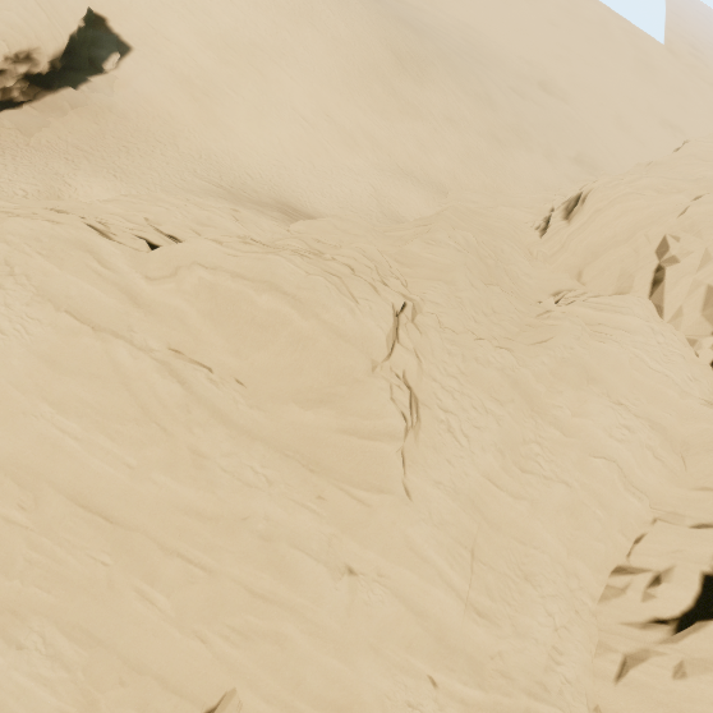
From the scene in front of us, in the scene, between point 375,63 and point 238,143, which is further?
point 375,63

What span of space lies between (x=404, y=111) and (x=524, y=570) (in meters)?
43.3

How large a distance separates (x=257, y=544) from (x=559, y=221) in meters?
24.5

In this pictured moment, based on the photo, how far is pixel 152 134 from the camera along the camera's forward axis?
30811 millimetres

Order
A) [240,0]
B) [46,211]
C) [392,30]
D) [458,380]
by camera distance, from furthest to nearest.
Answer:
[392,30], [240,0], [46,211], [458,380]

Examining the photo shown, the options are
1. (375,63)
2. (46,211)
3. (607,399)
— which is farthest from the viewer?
(375,63)

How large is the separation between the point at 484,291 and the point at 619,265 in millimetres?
8894

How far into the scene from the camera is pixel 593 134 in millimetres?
70160

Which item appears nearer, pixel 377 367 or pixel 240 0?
pixel 377 367

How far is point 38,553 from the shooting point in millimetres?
13239

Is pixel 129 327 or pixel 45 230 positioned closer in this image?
pixel 129 327

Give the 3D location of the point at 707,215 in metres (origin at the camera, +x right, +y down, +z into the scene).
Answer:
(15.56, -6.26, 17.38)

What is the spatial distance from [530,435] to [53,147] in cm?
3443

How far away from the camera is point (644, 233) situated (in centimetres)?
1943

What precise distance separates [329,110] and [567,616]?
4060 cm

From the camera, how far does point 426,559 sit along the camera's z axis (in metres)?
10.9

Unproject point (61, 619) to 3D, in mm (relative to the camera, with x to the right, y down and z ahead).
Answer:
(-9482, 8474, 13762)

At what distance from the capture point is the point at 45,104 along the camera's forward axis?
29.0 meters

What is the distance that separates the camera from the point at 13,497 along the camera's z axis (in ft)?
42.3

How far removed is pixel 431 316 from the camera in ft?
50.0

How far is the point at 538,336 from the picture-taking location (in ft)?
53.0

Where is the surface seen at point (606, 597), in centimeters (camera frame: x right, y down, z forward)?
(849, 816, 1365)

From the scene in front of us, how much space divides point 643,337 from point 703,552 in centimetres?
810
